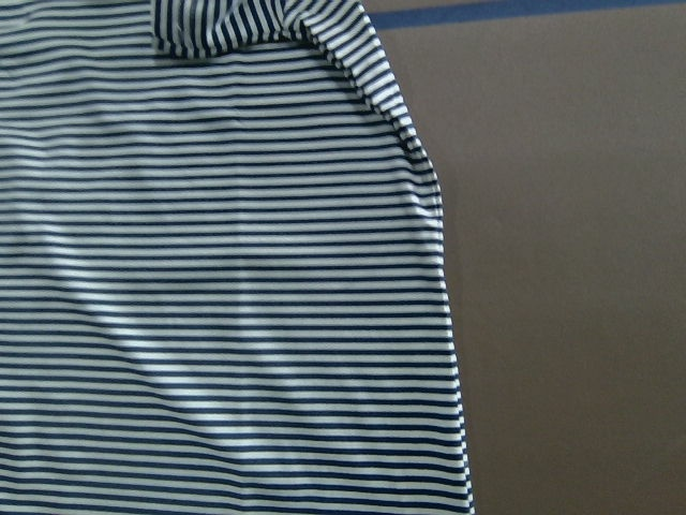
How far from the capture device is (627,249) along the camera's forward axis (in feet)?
0.815

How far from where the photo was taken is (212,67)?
26.8 centimetres

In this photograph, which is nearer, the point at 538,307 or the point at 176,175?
the point at 538,307

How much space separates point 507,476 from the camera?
0.247 m

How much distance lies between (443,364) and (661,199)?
5.42 inches

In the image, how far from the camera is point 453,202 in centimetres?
25.7

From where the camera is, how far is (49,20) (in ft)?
0.906

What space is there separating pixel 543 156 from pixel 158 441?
0.253m

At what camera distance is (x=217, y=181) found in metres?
0.269

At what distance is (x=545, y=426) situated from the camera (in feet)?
0.811

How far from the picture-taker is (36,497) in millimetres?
271

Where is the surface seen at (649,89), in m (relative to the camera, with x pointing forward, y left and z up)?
(0.252, -0.155, 0.085)

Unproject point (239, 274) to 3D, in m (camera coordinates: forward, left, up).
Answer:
(0.265, 0.056, -0.010)

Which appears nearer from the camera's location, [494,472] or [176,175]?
[494,472]

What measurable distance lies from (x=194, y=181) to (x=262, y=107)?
0.054m

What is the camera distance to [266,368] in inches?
10.28

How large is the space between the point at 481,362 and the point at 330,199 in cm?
11.4

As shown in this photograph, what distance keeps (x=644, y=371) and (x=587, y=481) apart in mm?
61

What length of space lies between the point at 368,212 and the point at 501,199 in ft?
0.225

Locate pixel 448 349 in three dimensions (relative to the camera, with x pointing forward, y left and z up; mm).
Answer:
(252, -53, -47)
